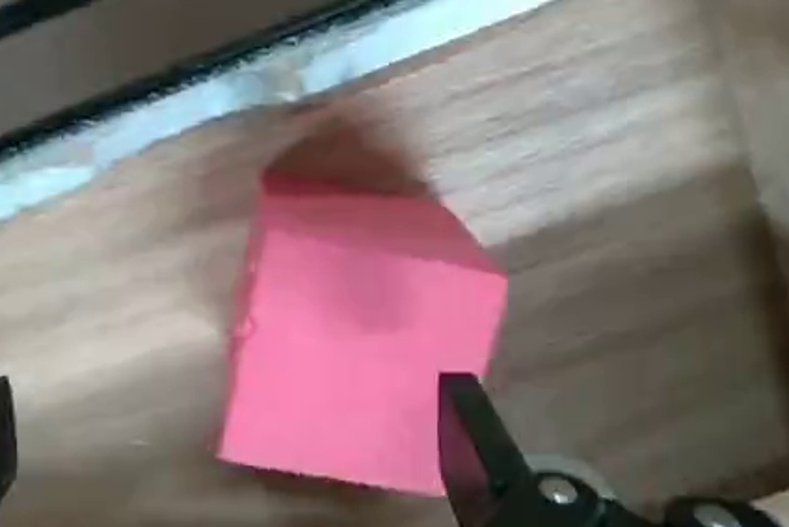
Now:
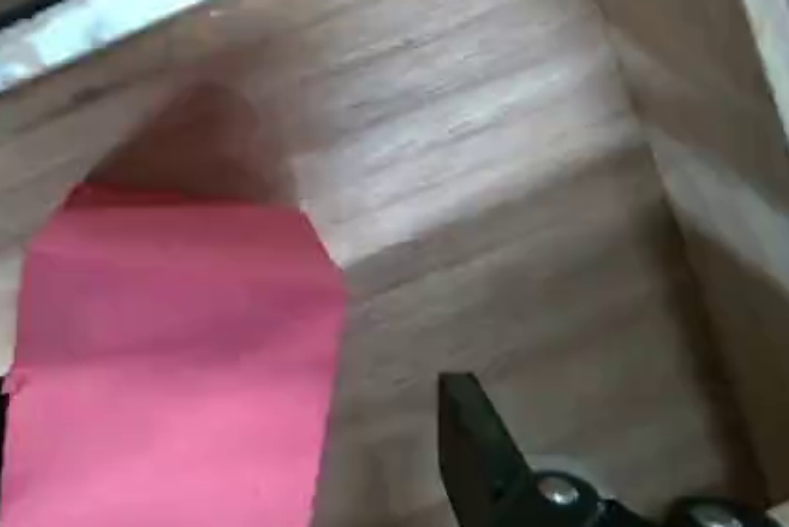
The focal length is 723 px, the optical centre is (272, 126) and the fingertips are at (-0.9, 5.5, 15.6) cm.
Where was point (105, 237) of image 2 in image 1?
[309, 222]
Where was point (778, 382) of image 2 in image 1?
out of view
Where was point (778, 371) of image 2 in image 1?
out of view
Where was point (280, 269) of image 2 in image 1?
[444, 255]
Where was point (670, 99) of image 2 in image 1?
[773, 126]
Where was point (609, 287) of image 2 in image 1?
[702, 282]
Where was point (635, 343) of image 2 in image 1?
[721, 331]
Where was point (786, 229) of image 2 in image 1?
out of view
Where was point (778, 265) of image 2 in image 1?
out of view
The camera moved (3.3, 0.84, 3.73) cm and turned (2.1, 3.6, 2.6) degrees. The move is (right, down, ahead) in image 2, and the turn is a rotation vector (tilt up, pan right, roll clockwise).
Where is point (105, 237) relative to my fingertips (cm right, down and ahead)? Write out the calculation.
Match in image 1: (309, 222)
Lens distortion: small
With the camera's turn undone = (309, 222) rotated by (-2.1, -3.6, -2.6) degrees = (269, 248)
Disparity in x = 269 − 105 = 164 px
Pixels from centre = 269 − 272 = -3 px
Depth = (focal length × move right − pixels from centre × move ahead) / disparity = (723 × 3.3 − (-3) × 3.73) / 164 = (2385.9 − (-11.19)) / 164 = 2397.09 / 164 = 14.6 cm
Right of the camera = (x − centre x) × depth / focal length = (105 − 272) × 14.6 / 723 = -3.4 cm
Down from the camera = (y − centre y) × depth / focal length = (237 − 126) × 14.6 / 723 = 2.2 cm
From the fingertips = (right, down, depth) − fingertips = (-3.4, 2.2, 14.6) − (-0.9, 5.5, 15.6) = (-2.5, -3.3, -1.0) cm
Between the fingers? no
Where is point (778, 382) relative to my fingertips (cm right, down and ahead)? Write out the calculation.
Match in image 1: out of view, so can't triangulate
Depth ≈ 19.5 cm
Right of the camera ≈ 13.8 cm
Down from the camera ≈ 7.0 cm
From the fingertips = (right, down, depth) − fingertips = (13.8, 7.0, 19.5) − (-0.9, 5.5, 15.6) = (14.7, 1.5, 3.9) cm
Between the fingers? no
